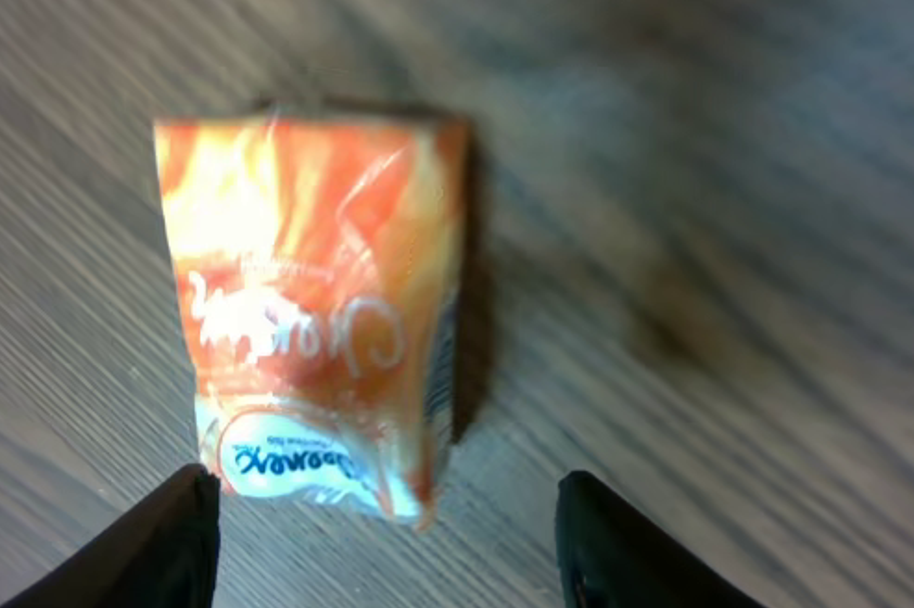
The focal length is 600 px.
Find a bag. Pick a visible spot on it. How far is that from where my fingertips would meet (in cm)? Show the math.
Where the fingertips would meet: at (401, 500), depth ≈ 9.5 cm
Bag: at (316, 210), depth ≈ 9.6 cm
Ahead = object depth − fingertip depth = 9.6 − 9.5 = 0.1 cm
Right of the fingertips ≈ -1.4 cm
Down from the fingertips ≈ -4.6 cm
Straight-line distance = √(ahead² + right² + down²) = √(0.1² + (-1.4)² + (-4.6)²) = 4.8 cm
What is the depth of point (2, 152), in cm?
15.5
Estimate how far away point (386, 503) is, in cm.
10.8
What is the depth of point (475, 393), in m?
0.128
